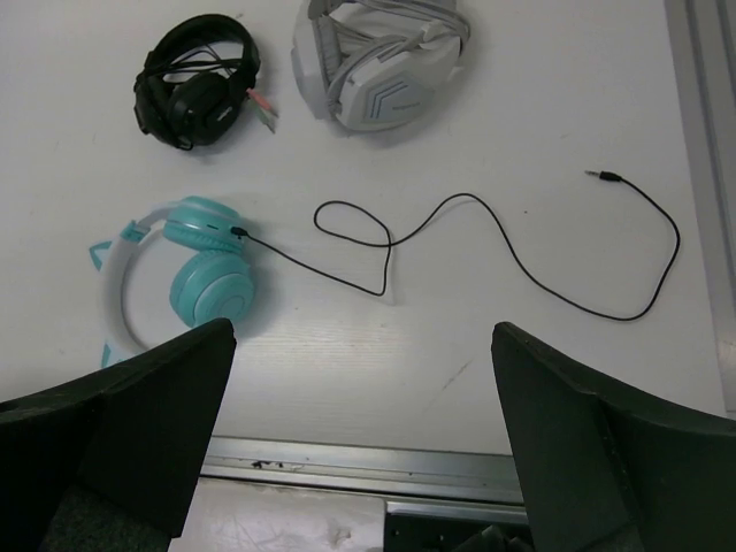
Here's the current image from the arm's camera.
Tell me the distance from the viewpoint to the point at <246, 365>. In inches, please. I'd estimate 19.3 inches.
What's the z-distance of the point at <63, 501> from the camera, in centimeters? The camera is 7.1 centimeters from the point at <63, 501>.
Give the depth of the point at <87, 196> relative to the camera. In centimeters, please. About 60.1 centimeters from the camera.
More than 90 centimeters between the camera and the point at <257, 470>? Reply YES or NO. NO.
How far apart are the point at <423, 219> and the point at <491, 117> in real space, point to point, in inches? They're about 5.4 inches apart.
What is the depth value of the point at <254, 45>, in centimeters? I'd say 55.9 centimeters.
